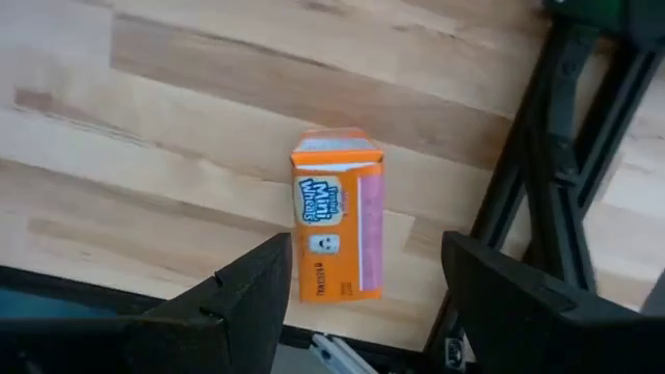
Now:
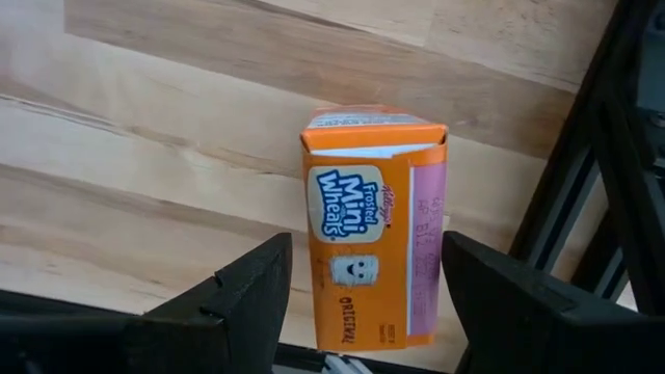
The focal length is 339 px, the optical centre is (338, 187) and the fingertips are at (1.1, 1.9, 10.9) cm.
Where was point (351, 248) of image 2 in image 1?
[321, 229]
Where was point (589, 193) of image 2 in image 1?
[523, 199]
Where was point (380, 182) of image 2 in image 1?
[339, 186]
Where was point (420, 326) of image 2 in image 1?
[370, 284]
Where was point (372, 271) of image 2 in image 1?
[335, 245]
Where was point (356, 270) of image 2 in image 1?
[325, 244]
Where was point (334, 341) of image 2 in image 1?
[311, 294]
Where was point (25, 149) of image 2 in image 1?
[70, 158]
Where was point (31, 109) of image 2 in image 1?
[77, 127]
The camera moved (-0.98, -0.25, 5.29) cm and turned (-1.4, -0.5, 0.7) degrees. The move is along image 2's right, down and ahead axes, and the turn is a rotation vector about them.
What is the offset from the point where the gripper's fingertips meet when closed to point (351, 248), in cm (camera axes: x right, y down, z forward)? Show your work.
In image 1: (321, 229)
Lens distortion: small
Without the rotation = (321, 229) rotated by (1.4, 0.5, -0.7) degrees = (324, 221)
Parallax in x = 324 − 351 = -27 px
Pixels from centre = 324 − 338 = -14 px
Depth = (focal length × move right − pixels from centre × move ahead) / parallax = (339 × (-0.98) − (-14) × 5.29) / (-27) = (-332.22 − (-74.06)) / (-27) = -258.16 / (-27) = 9.6 cm
Right of the camera = (x − centre x) × depth / focal length = (351 − 338) × 9.6 / 339 = 0.4 cm
Down from the camera = (y − centre y) × depth / focal length = (248 − 187) × 9.6 / 339 = 1.7 cm
From the fingertips = (right, down, depth) − fingertips = (0.4, 1.7, 9.6) − (1.1, 1.9, 10.9) = (-0.7, -0.2, -1.3) cm
Between the fingers? yes
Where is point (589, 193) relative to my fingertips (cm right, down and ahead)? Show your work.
In image 1: (523, 199)
Lens distortion: small
Without the rotation = (523, 199) rotated by (1.4, 0.5, -0.7) degrees = (527, 188)
Parallax in x = 527 − 589 = -62 px
Pixels from centre = 527 − 338 = 189 px
Depth = (focal length × move right − pixels from centre × move ahead) / parallax = (339 × (-0.98) − 189 × 5.29) / (-62) = (-332.22 − 999.81) / (-62) = -1332.03 / (-62) = 21.5 cm
Right of the camera ≈ 16.1 cm
Down from the camera ≈ 0.4 cm
From the fingertips = (right, down, depth) − fingertips = (16.1, 0.4, 21.5) − (1.1, 1.9, 10.9) = (15.0, -1.5, 10.6) cm
Between the fingers? no
